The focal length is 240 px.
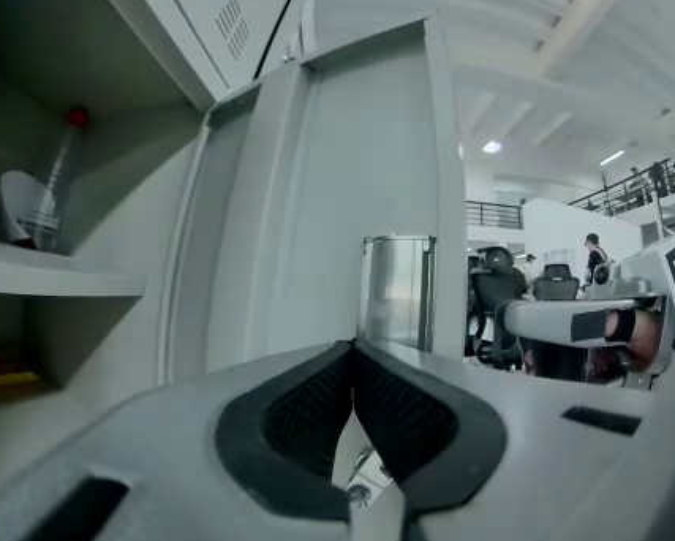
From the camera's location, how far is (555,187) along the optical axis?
156.13 inches

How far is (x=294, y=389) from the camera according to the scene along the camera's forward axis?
69 millimetres

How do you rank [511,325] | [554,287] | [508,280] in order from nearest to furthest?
[511,325] → [508,280] → [554,287]

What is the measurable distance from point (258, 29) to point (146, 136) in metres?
0.226

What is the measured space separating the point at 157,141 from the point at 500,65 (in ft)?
6.902

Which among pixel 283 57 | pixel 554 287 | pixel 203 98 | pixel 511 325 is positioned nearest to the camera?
pixel 511 325

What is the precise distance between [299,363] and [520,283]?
1904 mm

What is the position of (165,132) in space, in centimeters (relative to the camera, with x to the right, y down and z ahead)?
(-22.8, -16.9, 23.7)

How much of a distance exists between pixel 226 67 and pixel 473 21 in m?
1.945

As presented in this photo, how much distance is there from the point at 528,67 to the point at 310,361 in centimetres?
231.8

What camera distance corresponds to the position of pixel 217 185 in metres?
0.231

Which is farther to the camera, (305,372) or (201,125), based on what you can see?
(201,125)

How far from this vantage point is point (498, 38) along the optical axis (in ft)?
3.282

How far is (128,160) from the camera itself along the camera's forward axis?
0.785 ft

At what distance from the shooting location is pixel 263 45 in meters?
0.258

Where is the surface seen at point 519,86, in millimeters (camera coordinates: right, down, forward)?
(1399, -1325, 1192)

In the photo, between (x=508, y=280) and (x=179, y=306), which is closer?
(x=179, y=306)

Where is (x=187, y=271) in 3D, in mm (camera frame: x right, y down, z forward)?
(-155, 5, 227)

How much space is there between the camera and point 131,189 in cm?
23.7

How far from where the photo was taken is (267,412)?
0.059 metres

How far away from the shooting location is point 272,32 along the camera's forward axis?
0.270 metres

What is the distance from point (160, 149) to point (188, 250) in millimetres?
147
